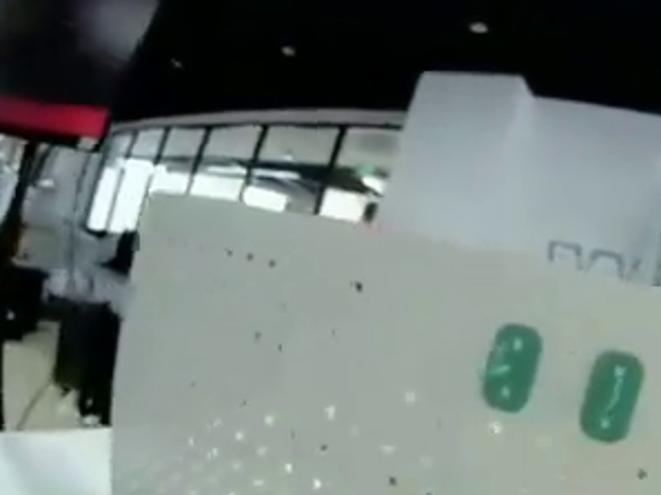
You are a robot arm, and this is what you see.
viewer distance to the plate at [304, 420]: 29.0 centimeters.
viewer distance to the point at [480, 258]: 23.8 centimeters.
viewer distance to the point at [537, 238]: 252.0 centimeters.
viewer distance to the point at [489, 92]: 282.7 centimeters.
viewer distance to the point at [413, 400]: 24.5 centimeters.
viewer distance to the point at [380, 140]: 397.2 centimeters.
